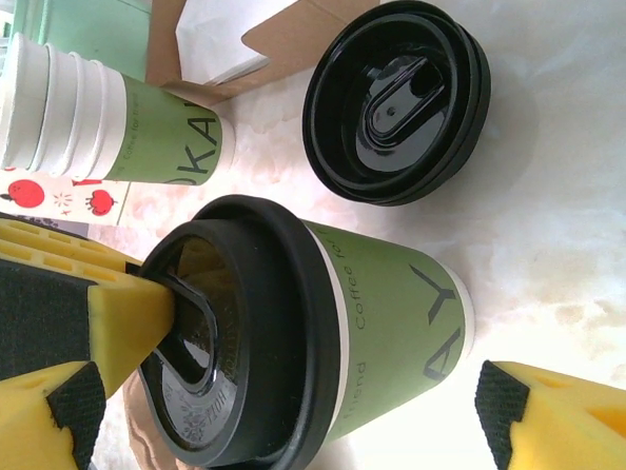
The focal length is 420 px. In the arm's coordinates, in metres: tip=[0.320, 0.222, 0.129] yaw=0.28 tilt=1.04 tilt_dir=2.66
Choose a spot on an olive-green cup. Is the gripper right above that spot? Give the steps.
Olive-green cup: pixel (394, 327)
Going straight down, the gripper lands at: (328, 376)
Gap right in the picture ≈ -0.006 m (measured in the arm's xy plane; from this camera angle, the point appears right of the landing spot)
Gap up in the picture ≈ 0.010 m
Picture right, in the arm's axes = (cos(yaw), sin(yaw)) = (cos(0.28), sin(0.28)) = (0.961, 0.276)
Picture up, in the arm's axes = (-sin(yaw), cos(yaw)) = (-0.276, 0.961)
Move = gap right × picture right + gap up × picture up = -0.006 × (0.961, 0.276) + 0.010 × (-0.276, 0.961) = (-0.009, 0.008) m
New position = tip + move = (0.320, 0.222) + (-0.009, 0.008) = (0.311, 0.230) m
Length of the move = √((-0.009)² + 0.008²) = 0.012 m
Lined up (within 0.02 m)? 0.012 < 0.02, so yes
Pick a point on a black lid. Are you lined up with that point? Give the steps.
Black lid: pixel (268, 337)
Going straight down, the gripper lands at: (328, 376)
Gap right in the picture ≈ -0.009 m
Gap up in the picture ≈ 0.010 m
Picture right, in the arm's axes = (cos(yaw), sin(yaw)) = (cos(0.28), sin(0.28)) = (0.961, 0.276)
Picture up, in the arm's axes = (-sin(yaw), cos(yaw)) = (-0.276, 0.961)
Move = gap right × picture right + gap up × picture up = -0.009 × (0.961, 0.276) + 0.010 × (-0.276, 0.961) = (-0.011, 0.007) m
New position = tip + move = (0.320, 0.222) + (-0.011, 0.007) = (0.309, 0.229) m
Length of the move = √((-0.011)² + 0.007²) = 0.013 m
Lined up (within 0.02 m)? 0.013 < 0.02, so yes
